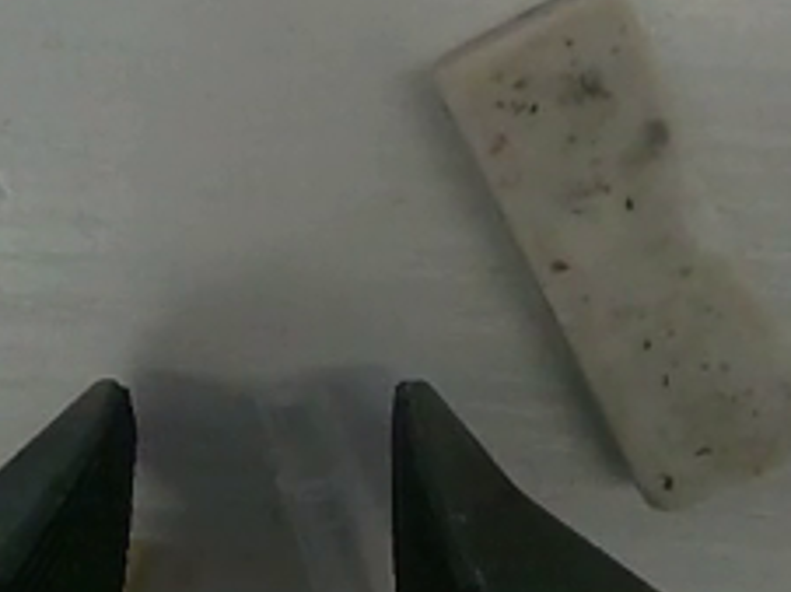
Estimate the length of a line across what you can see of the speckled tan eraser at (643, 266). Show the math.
True span ≈ 5.4 cm
Opposite edges: (520, 19), (747, 473)
Span in pixels = sqrt((747 - 520)^2 + (473 - 19)^2) = 508 px
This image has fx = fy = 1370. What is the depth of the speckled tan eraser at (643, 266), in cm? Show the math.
Depth = focal length * true span / span in pixels = 1370 * 5.4 / 508 = 14.6 cm
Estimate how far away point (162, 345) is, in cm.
15.1
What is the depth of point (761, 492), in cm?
15.5
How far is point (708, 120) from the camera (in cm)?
14.6
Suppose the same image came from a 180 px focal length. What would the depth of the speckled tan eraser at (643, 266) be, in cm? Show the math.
Depth = focal length * true span / span in pixels = 180 * 5.4 / 508 = 1.9 cm
